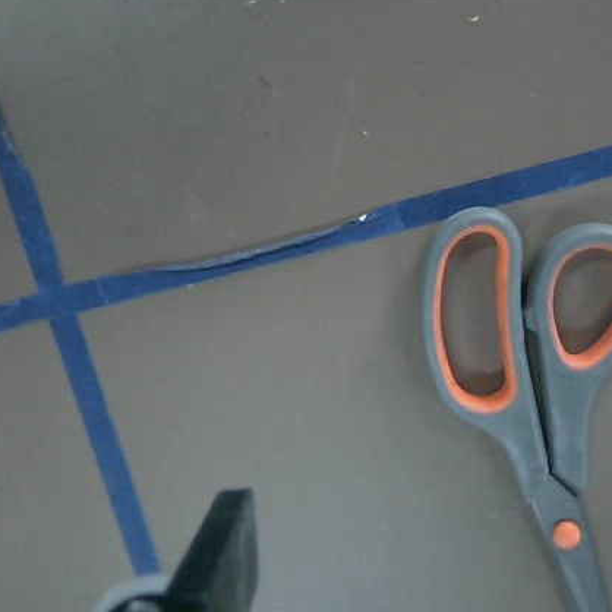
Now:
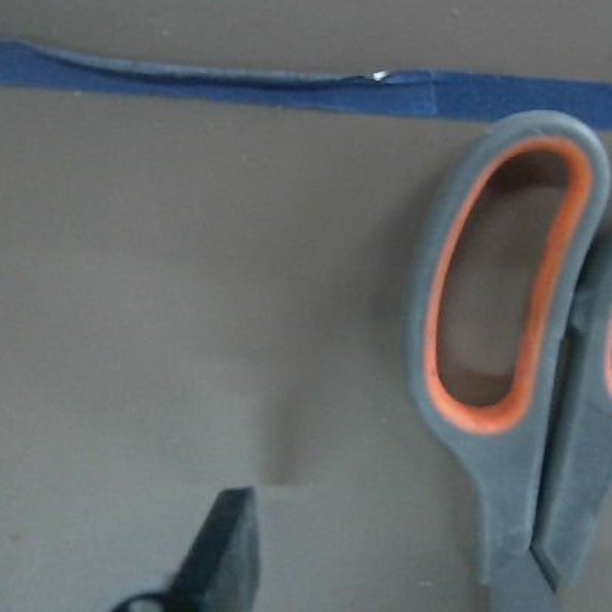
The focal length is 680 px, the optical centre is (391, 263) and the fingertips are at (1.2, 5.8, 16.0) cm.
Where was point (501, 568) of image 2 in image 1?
[536, 490]
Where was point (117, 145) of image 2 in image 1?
[222, 308]
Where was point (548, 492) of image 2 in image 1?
[549, 435]
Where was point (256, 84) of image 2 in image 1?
[291, 246]
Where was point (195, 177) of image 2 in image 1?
[273, 311]
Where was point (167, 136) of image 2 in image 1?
[249, 293]
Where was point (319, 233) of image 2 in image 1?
[356, 321]
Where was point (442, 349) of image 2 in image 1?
[454, 366]
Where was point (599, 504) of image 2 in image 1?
[583, 433]
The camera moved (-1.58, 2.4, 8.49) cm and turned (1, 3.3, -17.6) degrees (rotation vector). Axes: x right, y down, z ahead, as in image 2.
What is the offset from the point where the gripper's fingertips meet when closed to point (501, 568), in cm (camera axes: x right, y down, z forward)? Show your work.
In image 1: (536, 490)
Lens distortion: small
With the camera's turn undone = (536, 490) rotated by (-1, -3.3, 17.6) degrees = (420, 529)
Parallax in x = 420 - 501 = -81 px
Pixels from centre = 420 - 391 = 29 px
Depth = (focal length * move right - pixels from centre * move ahead) / parallax = (680 * (-1.58) - 29 * 8.49) / (-81) = (-1074.4 - 246.21) / (-81) = -1320.61 / (-81) = 16.3 cm
Right of the camera = (x - centre x) * depth / focal length = (501 - 391) * 16.3 / 680 = 2.6 cm
Down from the camera = (y - centre y) * depth / focal length = (568 - 263) * 16.3 / 680 = 7.3 cm
Offset = (right, down, depth) - fingertips = (2.6, 7.3, 16.3) - (1.2, 5.8, 16.0) = (1.4, 1.5, 0.3) cm
Between the fingers? maybe
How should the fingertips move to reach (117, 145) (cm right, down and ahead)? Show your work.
In image 1: (222, 308)
Lens distortion: small
With the camera's turn undone = (222, 308) rotated by (-1, -3.3, 17.6) degrees = (173, 260)
Parallax in y = 260 - 145 = 115 px
Pixels from centre = 260 - 263 = -3 px
Depth = (focal length * move down - pixels from centre * move ahead) / parallax = (680 * 2.4 - (-3) * 8.49) / 115 = (1632 - (-25.47)) / 115 = 1657.47 / 115 = 14.4 cm
Right of the camera = (x - centre x) * depth / focal length = (117 - 391) * 14.4 / 680 = -5.8 cm
Down from the camera = (y - centre y) * depth / focal length = (145 - 263) * 14.4 / 680 = -2.5 cm
Offset = (right, down, depth) - fingertips = (-5.8, -2.5, 14.4) - (1.2, 5.8, 16.0) = (-7.0, -8.3, -1.6) cm
Between the fingers? no
